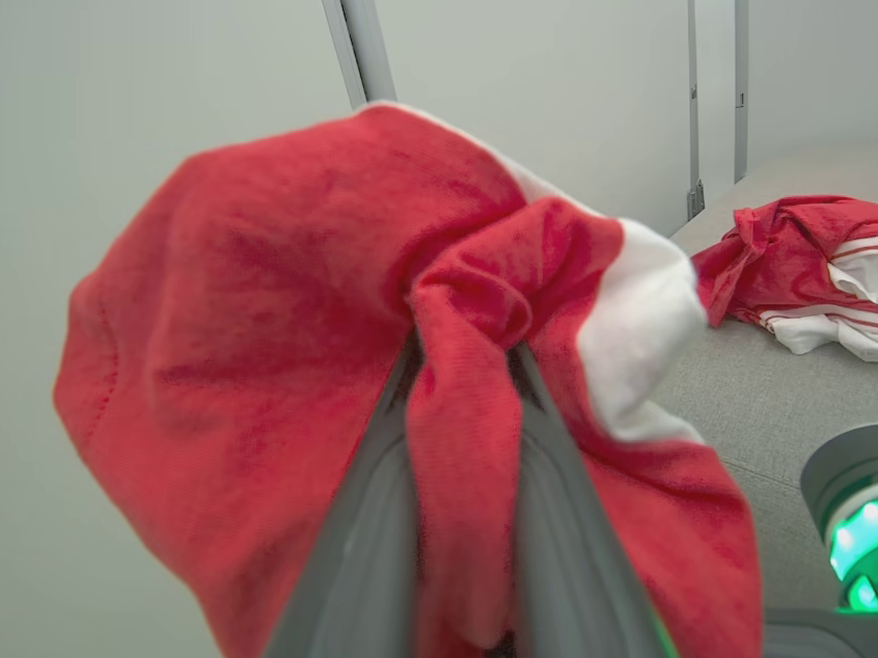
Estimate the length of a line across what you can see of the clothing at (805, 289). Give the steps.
True size ≈ 15.0 cm
Edge pixels: (800, 353), (814, 196)
Size in pixels = √((814 − 800)² + (353 − 196)²) = 158 px
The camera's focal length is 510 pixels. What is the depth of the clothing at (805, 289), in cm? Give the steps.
Distance = focal length × true size ÷ size in pixels = 510 × 15.0 ÷ 158 = 48.4 cm
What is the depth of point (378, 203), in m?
0.088
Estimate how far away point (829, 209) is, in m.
0.467
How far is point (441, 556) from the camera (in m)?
0.068
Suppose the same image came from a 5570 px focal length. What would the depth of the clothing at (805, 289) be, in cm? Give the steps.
Distance = focal length × true size ÷ size in pixels = 5570 × 15.0 ÷ 158 = 528.8 cm
